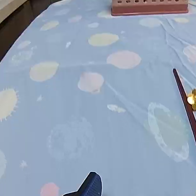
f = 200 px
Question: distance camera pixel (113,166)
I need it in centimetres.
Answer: It's 16.7 cm away.

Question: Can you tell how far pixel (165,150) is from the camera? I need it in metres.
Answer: It's roughly 0.168 m from the lens.

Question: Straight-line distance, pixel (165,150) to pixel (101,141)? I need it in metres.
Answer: Roughly 0.061 m in a straight line.

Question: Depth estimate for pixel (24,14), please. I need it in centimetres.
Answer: Estimated at 75.0 cm.

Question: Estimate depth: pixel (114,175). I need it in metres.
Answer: The depth is 0.161 m.

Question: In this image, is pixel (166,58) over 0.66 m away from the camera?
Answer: no

